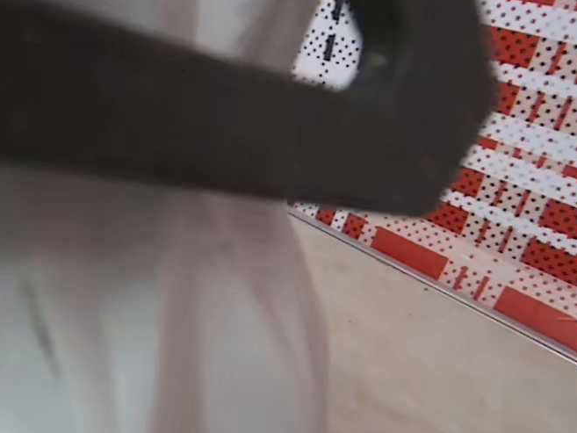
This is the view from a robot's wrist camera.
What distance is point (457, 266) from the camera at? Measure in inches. 22.7 inches
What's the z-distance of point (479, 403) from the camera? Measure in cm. 43.7 centimeters
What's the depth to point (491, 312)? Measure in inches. 22.3 inches
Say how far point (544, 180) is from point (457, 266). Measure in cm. 9.4 centimeters
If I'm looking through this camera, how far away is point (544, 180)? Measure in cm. 52.6 centimeters
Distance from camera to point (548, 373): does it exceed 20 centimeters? Yep
